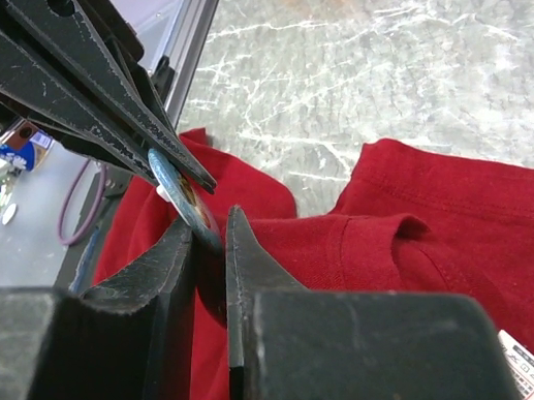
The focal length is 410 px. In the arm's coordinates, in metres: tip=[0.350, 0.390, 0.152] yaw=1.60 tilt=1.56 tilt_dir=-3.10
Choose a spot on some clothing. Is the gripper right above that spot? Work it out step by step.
Clothing: pixel (437, 208)
Where the gripper would land: (369, 314)
Gap right in the picture: about 0.053 m
Gap up in the picture: about 0.048 m
Picture right, in the arm's axes = (cos(yaw), sin(yaw)) = (cos(1.60), sin(1.60)) = (-0.029, 1.000)
Picture up, in the arm's axes = (-sin(yaw), cos(yaw)) = (-1.000, -0.029)
Move = gap right * picture right + gap up * picture up = 0.053 * (-0.029, 1.000) + 0.048 * (-1.000, -0.029) = (-0.050, 0.052) m
Target = tip + move = (0.350, 0.390) + (-0.050, 0.052) = (0.300, 0.442) m
Distance to move = sqrt((-0.050)^2 + 0.052^2) = 0.072 m
Lined up (within 0.02 m)? 0.072 >= 0.02, so no
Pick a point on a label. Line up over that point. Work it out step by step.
Label: pixel (531, 373)
Where the gripper would land: (369, 314)
Gap right in the picture: about 0.066 m
Gap up in the picture: about -0.040 m
Picture right, in the arm's axes = (cos(yaw), sin(yaw)) = (cos(1.60), sin(1.60)) = (-0.029, 1.000)
Picture up, in the arm's axes = (-sin(yaw), cos(yaw)) = (-1.000, -0.029)
Move = gap right * picture right + gap up * picture up = 0.066 * (-0.029, 1.000) + (-0.040) * (-1.000, -0.029) = (0.038, 0.067) m
Target = tip + move = (0.350, 0.390) + (0.038, 0.067) = (0.388, 0.457) m
Distance to move = sqrt(0.038^2 + 0.067^2) = 0.077 m
Lined up before moving (within 0.02 m)? 0.077 >= 0.02, so no
